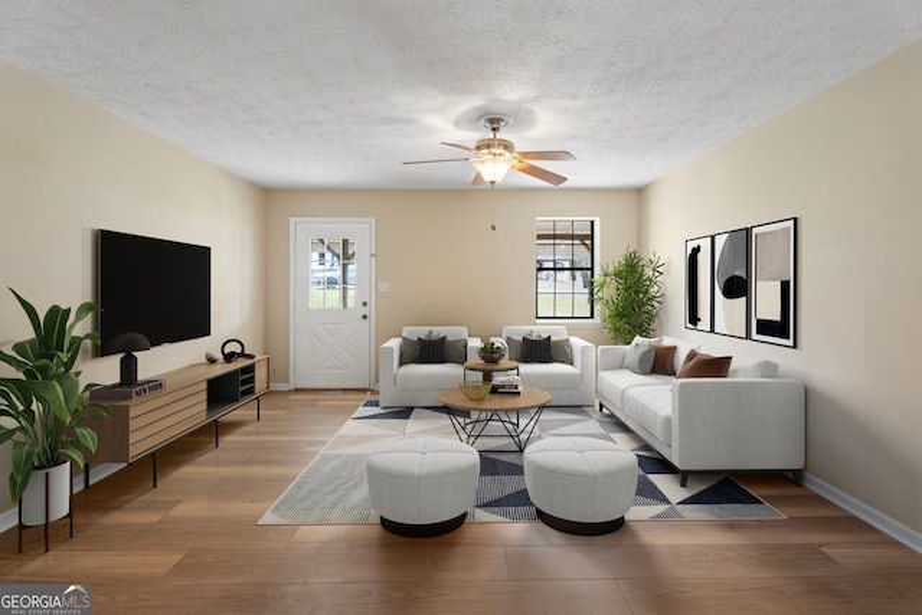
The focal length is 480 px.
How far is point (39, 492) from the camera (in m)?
2.54
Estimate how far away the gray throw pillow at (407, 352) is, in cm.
568.8
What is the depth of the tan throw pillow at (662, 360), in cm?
476.2
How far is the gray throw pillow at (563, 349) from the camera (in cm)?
564.1
